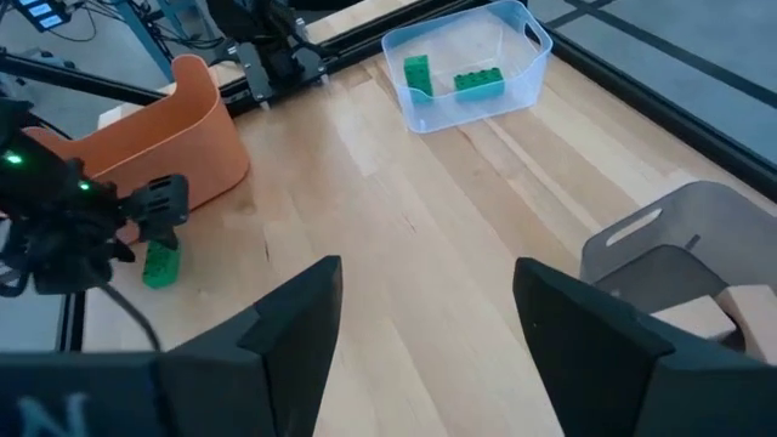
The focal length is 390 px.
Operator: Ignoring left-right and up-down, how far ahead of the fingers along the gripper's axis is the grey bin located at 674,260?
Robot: 22.7 centimetres along the approach axis.
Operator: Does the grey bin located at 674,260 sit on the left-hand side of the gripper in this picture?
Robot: no
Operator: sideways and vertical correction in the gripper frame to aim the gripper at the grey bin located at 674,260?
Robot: Go 25.7 centimetres to the right and 10.9 centimetres down.
